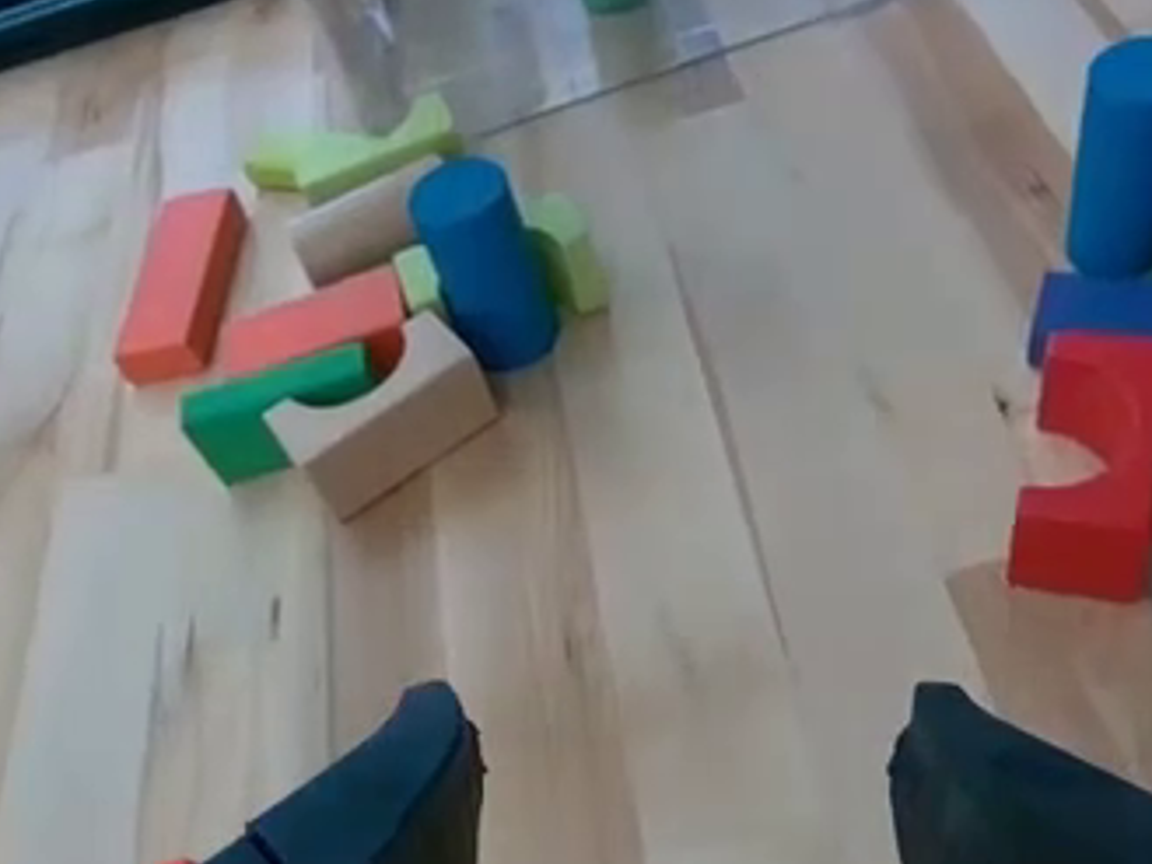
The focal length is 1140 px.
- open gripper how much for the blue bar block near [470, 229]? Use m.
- around 0.029 m
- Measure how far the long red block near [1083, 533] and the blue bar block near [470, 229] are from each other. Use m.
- around 0.183 m
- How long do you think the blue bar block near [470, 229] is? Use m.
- around 0.065 m
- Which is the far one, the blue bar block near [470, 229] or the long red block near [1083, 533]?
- the blue bar block
